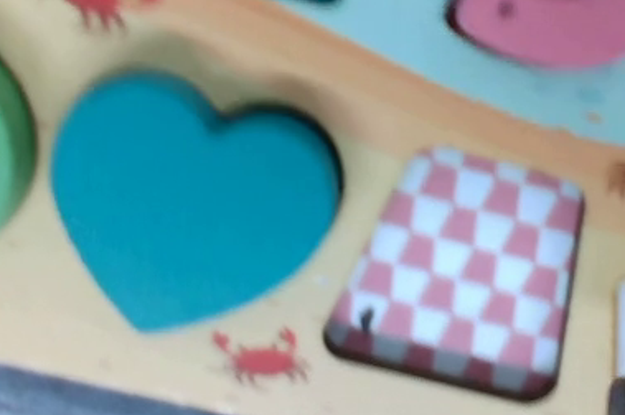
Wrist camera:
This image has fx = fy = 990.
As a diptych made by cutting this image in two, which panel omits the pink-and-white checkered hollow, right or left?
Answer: left
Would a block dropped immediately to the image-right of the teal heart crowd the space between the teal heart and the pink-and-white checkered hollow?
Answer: yes
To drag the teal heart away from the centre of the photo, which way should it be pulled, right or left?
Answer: left
